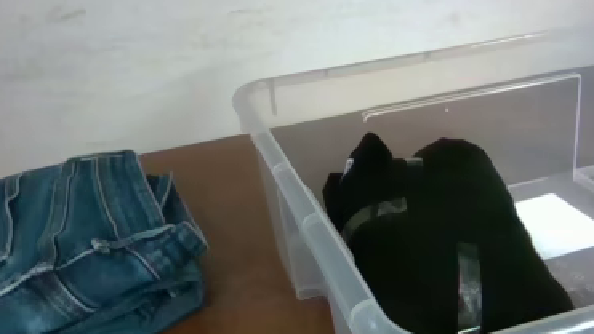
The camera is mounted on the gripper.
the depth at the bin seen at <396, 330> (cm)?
16.1 cm

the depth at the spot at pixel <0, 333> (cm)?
27.9 cm

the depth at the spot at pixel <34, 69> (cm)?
53.5 cm

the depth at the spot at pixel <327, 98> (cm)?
38.9 cm

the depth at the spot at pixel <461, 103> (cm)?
42.4 cm

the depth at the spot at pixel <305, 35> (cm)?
61.3 cm

